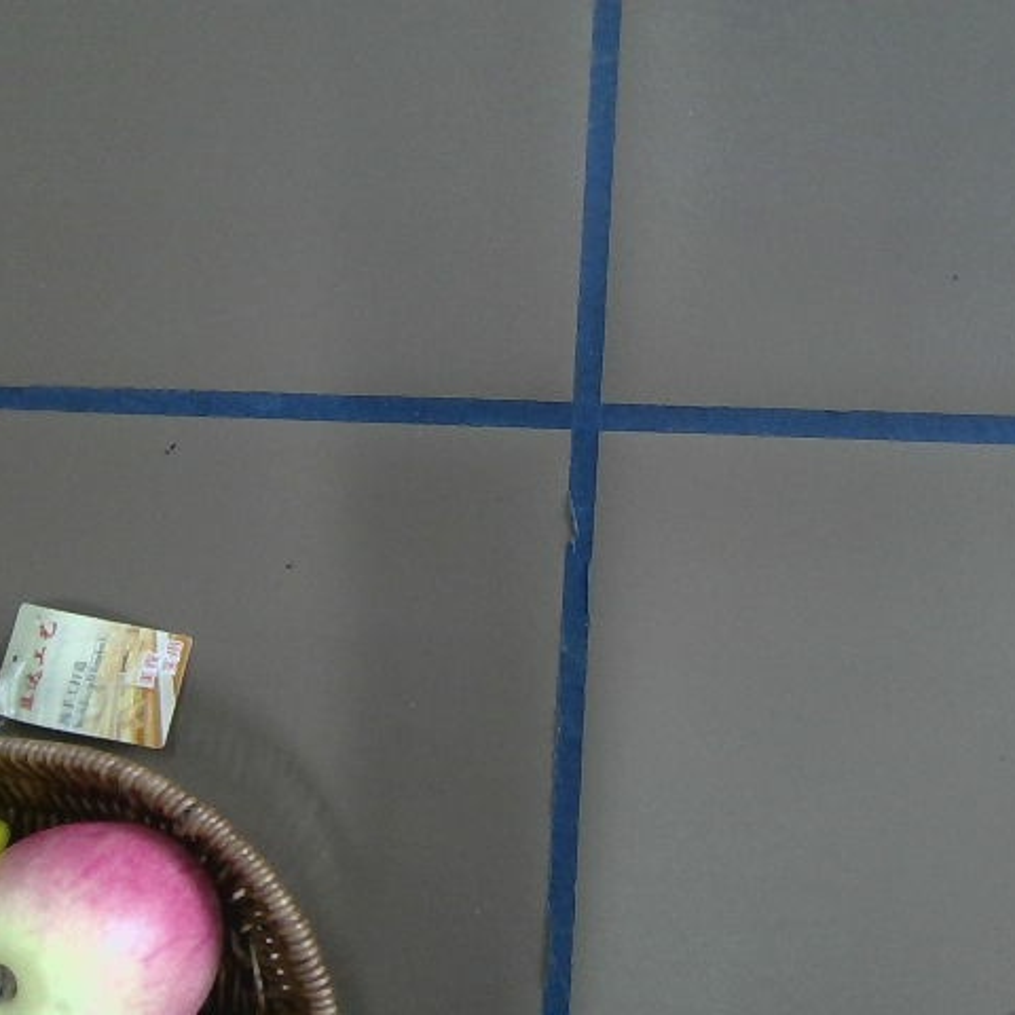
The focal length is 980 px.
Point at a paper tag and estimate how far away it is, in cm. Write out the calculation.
Location: (77, 675)
Opposite edges: (5, 659), (179, 693)
Size in the image = √((179 − 5)² + (693 − 659)²) = 177 px
Real size ≈ 7.0 cm
Depth = focal length × real size / size in the image = 980 × 7.0 / 177 = 38.8 cm
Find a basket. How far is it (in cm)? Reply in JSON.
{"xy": [39, 783], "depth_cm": 34.0}
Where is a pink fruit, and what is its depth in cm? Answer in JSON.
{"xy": [94, 918], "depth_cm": 29.3}
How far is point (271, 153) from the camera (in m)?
0.369
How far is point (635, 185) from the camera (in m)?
0.352
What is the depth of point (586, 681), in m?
0.351
